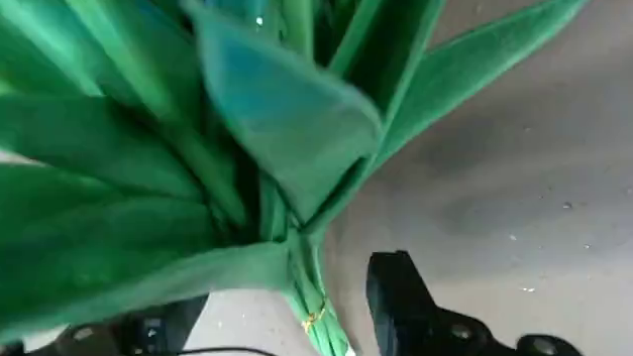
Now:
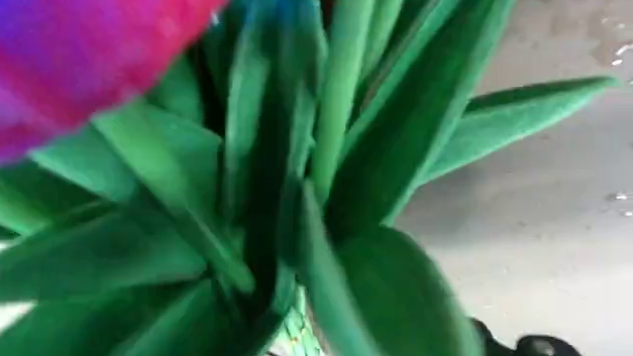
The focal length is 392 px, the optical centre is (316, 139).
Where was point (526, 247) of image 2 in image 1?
[556, 216]
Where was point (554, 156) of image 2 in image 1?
[573, 105]
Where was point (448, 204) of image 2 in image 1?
[467, 166]
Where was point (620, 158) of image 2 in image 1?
out of view
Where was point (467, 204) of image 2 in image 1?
[487, 165]
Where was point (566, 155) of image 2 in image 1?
[586, 104]
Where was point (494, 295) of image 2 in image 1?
[528, 277]
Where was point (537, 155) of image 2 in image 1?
[554, 105]
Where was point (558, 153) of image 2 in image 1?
[577, 102]
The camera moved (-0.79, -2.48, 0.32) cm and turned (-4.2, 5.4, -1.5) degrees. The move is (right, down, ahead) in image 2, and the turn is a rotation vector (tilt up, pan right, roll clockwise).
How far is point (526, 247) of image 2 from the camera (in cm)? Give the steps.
Match in image 1: (556, 216)
Lens distortion: small
Without the rotation = (556, 216) rotated by (4.2, -5.4, 1.5) degrees = (504, 189)
Parallax in y = 189 - 247 = -58 px
Pixels from centre = 189 - 139 = 50 px
Depth = (focal length × move down - pixels from centre × move ahead) / parallax = (392 × (-2.48) - 50 × 0.32) / (-58) = (-972.16 - 16) / (-58) = -988.16 / (-58) = 17.0 cm
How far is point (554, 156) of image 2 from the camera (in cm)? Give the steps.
Match in image 1: (573, 105)
Lens distortion: small
Without the rotation = (573, 105) rotated by (4.2, -5.4, 1.5) degrees = (526, 84)
Parallax in y = 84 - 156 = -72 px
Pixels from centre = 84 - 139 = -55 px
Depth = (focal length × move down - pixels from centre × move ahead) / parallax = (392 × (-2.48) - (-55) × 0.32) / (-72) = (-972.16 - (-17.6)) / (-72) = -954.56 / (-72) = 13.3 cm
